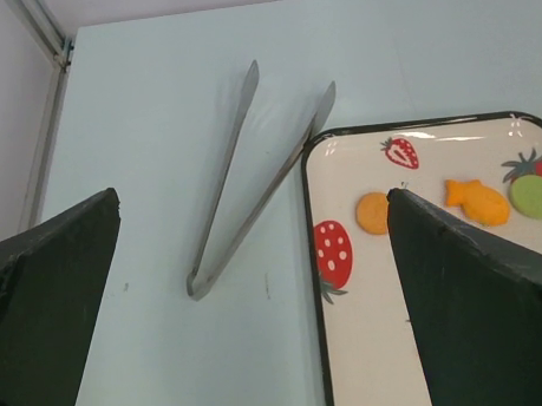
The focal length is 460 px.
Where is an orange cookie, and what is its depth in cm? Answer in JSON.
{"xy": [372, 211], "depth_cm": 45.6}
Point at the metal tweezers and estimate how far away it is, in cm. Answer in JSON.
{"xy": [198, 289], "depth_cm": 44.4}
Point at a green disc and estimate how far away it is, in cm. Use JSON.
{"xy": [534, 195], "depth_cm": 44.5}
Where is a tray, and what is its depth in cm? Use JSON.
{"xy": [374, 384], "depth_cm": 38.4}
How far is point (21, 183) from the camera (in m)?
0.564
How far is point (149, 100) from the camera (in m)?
0.573
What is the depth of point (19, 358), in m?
0.088
